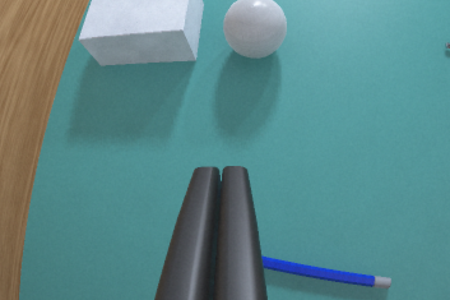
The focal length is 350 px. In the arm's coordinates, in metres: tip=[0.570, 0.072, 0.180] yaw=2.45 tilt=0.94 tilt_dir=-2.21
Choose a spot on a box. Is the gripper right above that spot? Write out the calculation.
Box: pixel (144, 21)
Spot straight below the gripper: (262, 224)
Error right in the image ≈ -0.095 m
Error up in the image ≈ 0.168 m
Image right, in the arm's axes = (cos(yaw), sin(yaw)) = (cos(2.45), sin(2.45)) = (-0.770, 0.638)
Image up, in the arm's axes = (-sin(yaw), cos(yaw)) = (-0.638, -0.770)
Move = error right × image right + error up × image up = -0.095 × (-0.770, 0.638) + 0.168 × (-0.638, -0.770) = (-0.034, -0.190) m
Target = tip + move = (0.570, 0.072) + (-0.034, -0.190) = (0.536, -0.118) m
Length of the move = √((-0.034)² + (-0.190)²) = 0.193 m
Lined up (within 0.02 m)? 0.193 ≥ 0.02, so no
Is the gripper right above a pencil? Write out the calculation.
Pencil: pixel (325, 273)
Spot straight below the gripper: (262, 224)
Error right in the image ≈ 0.048 m
Error up in the image ≈ -0.042 m
Image right, in the arm's axes = (cos(yaw), sin(yaw)) = (cos(2.45), sin(2.45)) = (-0.770, 0.638)
Image up, in the arm's axes = (-sin(yaw), cos(yaw)) = (-0.638, -0.770)
Move = error right × image right + error up × image up = 0.048 × (-0.770, 0.638) + (-0.042) × (-0.638, -0.770) = (-0.010, 0.063) m
Target = tip + move = (0.570, 0.072) + (-0.010, 0.063) = (0.560, 0.135) m
Length of the move = √((-0.010)² + 0.063²) = 0.064 m
Lined up (within 0.02 m)? 0.064 ≥ 0.02, so no
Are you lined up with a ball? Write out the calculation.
Ball: pixel (255, 26)
Spot straight below the gripper: (262, 224)
Error right in the image ≈ 0.003 m
Error up in the image ≈ 0.150 m
Image right, in the arm's axes = (cos(yaw), sin(yaw)) = (cos(2.45), sin(2.45)) = (-0.770, 0.638)
Image up, in the arm's axes = (-sin(yaw), cos(yaw)) = (-0.638, -0.770)
Move = error right × image right + error up × image up = 0.003 × (-0.770, 0.638) + 0.150 × (-0.638, -0.770) = (-0.098, -0.114) m
Target = tip + move = (0.570, 0.072) + (-0.098, -0.114) = (0.472, -0.042) m
Length of the move = √((-0.098)² + (-0.114)²) = 0.150 m
Lined up (within 0.02 m)? 0.150 ≥ 0.02, so no
